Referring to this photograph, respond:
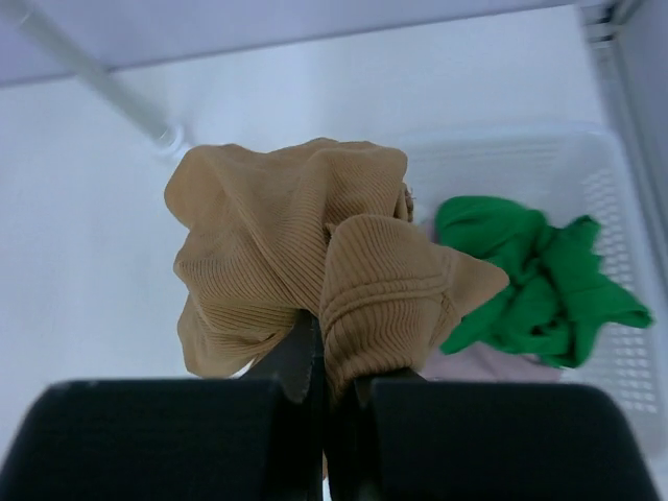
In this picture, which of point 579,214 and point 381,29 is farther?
point 381,29

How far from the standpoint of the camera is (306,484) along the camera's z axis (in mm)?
65

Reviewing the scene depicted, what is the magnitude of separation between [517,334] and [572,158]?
0.770 feet

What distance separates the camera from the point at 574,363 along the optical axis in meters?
0.378

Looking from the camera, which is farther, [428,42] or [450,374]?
[428,42]

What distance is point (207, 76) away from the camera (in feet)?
1.988

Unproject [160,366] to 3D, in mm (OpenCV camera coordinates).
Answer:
(-228, 143, 520)

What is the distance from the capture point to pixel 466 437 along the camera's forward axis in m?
0.032

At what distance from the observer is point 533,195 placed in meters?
0.515

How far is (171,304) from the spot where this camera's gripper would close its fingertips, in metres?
0.446

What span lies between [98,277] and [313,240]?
0.534 meters

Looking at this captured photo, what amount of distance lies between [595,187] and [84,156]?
26.84 inches

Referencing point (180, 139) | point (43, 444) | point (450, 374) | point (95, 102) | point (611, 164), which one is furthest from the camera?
point (95, 102)

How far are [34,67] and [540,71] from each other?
2.479 ft

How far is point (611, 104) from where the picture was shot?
549 mm

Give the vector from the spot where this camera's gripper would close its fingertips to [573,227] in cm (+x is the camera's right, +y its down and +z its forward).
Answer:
(24.9, -4.9, 27.6)

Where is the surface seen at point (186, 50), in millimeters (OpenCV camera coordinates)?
(-231, -312, 617)

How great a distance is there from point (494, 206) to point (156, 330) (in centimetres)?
43.8

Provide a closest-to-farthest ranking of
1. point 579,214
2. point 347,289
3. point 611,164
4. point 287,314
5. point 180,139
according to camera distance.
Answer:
1. point 347,289
2. point 287,314
3. point 611,164
4. point 579,214
5. point 180,139

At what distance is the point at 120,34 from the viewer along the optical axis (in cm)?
58.0

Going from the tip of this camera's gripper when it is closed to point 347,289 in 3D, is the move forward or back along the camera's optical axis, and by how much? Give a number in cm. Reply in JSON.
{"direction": "back", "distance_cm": 5.3}

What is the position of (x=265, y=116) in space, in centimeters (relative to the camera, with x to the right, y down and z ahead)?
(-10.3, -19.8, 58.2)

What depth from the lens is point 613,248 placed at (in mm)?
427

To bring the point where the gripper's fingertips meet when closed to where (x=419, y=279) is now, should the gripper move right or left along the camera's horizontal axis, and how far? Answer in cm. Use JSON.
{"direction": "right", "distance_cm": 2.2}

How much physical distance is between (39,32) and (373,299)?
0.430 metres

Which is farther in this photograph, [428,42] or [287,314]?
[428,42]

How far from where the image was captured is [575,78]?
554 millimetres
